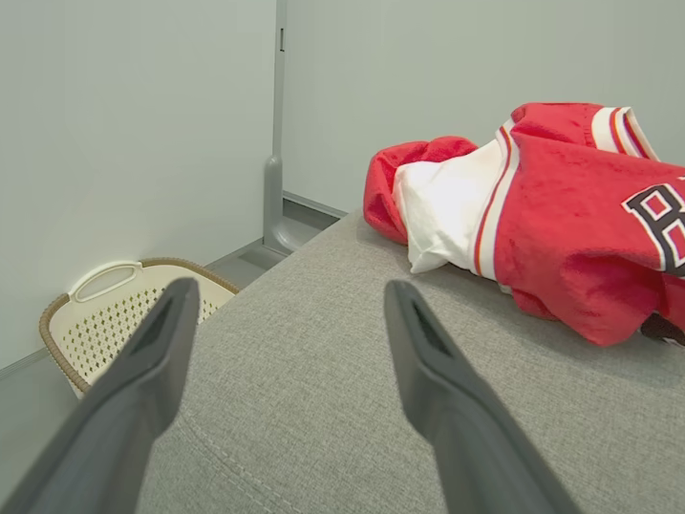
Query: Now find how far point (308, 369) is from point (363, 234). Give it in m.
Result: about 0.169 metres
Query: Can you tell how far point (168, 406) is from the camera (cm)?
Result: about 7.9 centimetres
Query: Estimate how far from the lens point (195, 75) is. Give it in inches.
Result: about 25.3 inches
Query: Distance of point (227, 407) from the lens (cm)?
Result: about 25.6 centimetres
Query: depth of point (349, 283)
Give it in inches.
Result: about 13.6 inches
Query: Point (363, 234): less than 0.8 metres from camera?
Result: yes
